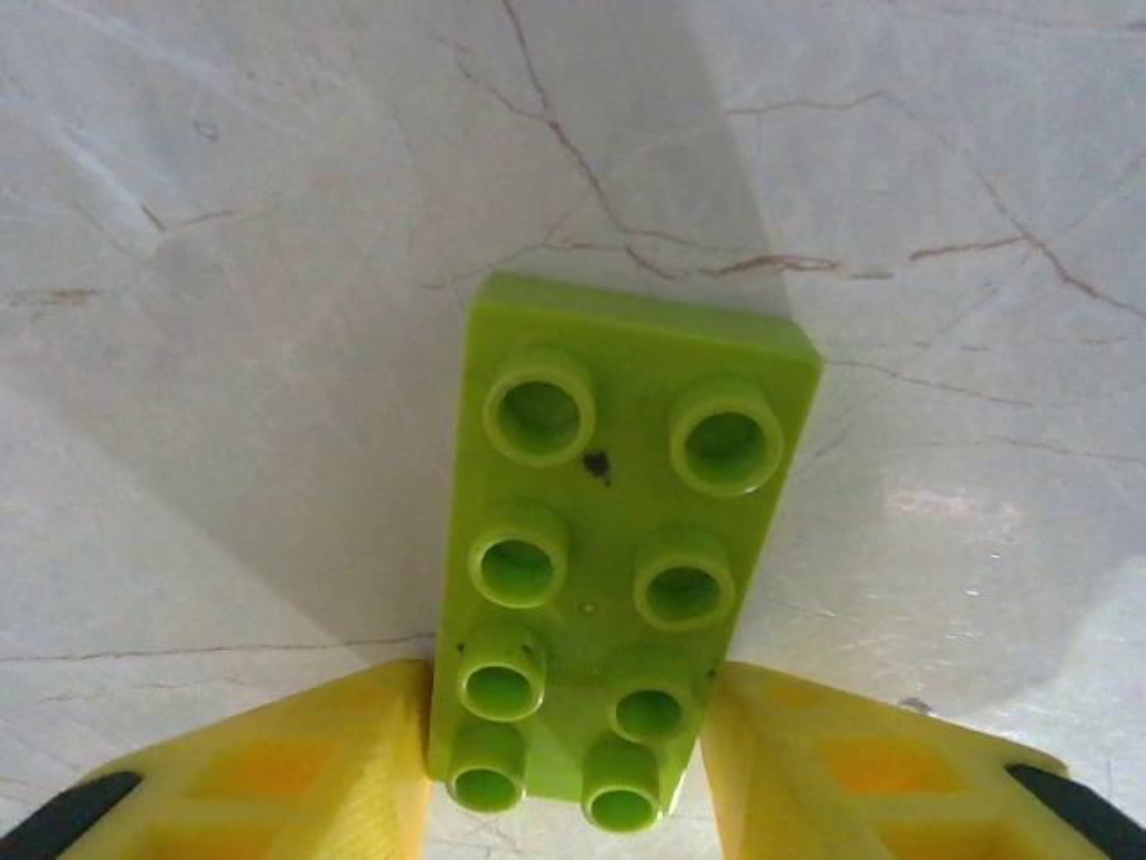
Input: What width must the gripper clear to close on the green lego located at (631, 425)? (in cm)
Output: around 3.0 cm
